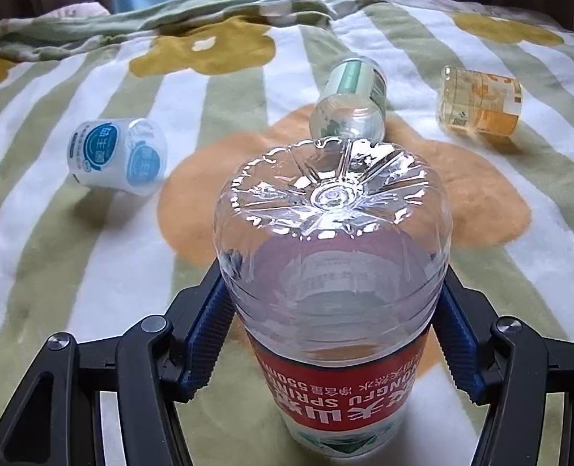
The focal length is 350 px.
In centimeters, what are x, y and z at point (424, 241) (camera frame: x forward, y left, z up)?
(7.5, -3.1, -0.3)

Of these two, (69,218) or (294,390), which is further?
(69,218)

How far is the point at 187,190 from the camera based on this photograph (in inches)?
10.53

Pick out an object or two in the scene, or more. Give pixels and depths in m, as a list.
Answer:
- cup (334,253): 0.073 m
- striped flower blanket (50,276): 0.207 m
- green label (351,100): 0.244 m

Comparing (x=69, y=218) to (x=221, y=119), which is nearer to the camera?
(x=69, y=218)

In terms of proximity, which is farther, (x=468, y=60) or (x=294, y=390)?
(x=468, y=60)

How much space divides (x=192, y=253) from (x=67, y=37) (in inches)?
25.90

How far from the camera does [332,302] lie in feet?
0.248

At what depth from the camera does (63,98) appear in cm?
39.7

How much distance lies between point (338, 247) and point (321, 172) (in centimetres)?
2.5

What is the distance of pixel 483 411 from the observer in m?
0.130

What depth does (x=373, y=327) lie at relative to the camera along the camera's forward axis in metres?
0.078

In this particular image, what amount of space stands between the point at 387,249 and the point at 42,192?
0.329 metres

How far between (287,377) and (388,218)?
0.173ft

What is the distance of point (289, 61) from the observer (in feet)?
1.451

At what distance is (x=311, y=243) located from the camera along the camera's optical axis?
73 millimetres

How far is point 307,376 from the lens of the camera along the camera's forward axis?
0.087 metres

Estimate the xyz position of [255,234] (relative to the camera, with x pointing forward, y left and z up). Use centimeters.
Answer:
(7.7, 0.7, 0.0)
